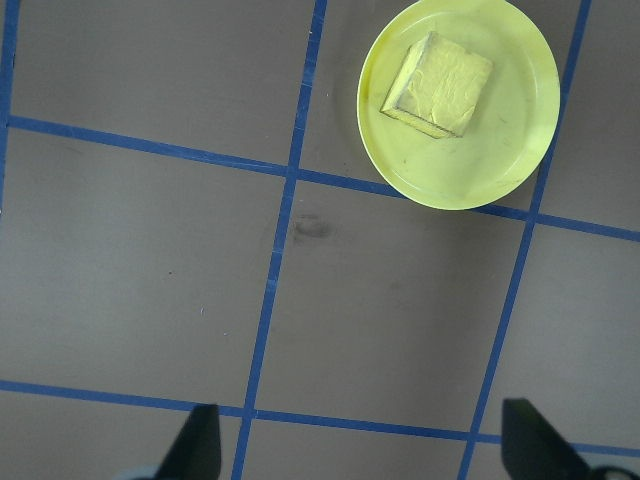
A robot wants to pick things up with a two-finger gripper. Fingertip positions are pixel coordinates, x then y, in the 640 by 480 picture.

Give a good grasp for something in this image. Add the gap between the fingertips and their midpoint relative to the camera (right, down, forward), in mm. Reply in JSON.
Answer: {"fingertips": [[386, 69], [471, 123]], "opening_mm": 86, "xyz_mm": [88, -119, 384]}

